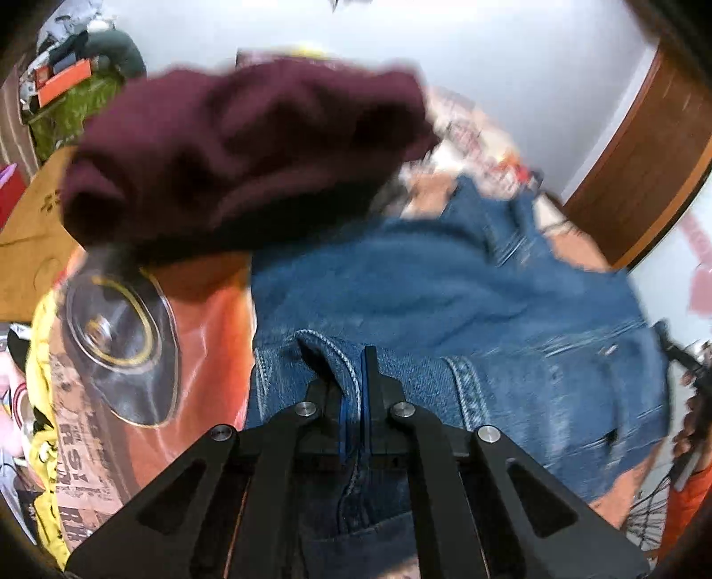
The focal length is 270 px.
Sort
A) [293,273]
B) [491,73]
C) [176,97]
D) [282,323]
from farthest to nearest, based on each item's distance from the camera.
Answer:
[491,73] → [293,273] → [282,323] → [176,97]

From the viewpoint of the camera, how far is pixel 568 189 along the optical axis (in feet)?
5.486

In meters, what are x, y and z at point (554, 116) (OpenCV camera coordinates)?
(1.306, -1.128, 1.168)

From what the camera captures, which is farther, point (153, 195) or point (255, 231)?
point (255, 231)

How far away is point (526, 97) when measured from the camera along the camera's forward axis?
109.9 centimetres

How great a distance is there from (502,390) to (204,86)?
23.3 cm

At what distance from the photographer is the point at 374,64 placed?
1.009m

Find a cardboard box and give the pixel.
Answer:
(27, 241)

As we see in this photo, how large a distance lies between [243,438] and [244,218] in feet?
0.522

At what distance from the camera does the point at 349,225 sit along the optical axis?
238 mm

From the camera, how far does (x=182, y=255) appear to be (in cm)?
19.4

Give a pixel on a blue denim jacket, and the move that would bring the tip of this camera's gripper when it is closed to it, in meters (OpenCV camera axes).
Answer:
(467, 285), offset (0.093, -0.036, 0.083)

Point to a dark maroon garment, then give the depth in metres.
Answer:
(249, 152), 0.131 metres

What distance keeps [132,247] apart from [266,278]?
0.127 m

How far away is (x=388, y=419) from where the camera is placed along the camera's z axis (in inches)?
2.96

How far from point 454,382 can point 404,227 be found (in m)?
0.149

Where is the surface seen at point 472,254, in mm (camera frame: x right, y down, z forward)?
(108, -31, 237)

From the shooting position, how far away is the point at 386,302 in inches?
7.63

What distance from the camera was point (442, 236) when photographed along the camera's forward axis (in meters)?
0.239

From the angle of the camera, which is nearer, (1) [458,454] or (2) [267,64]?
(1) [458,454]
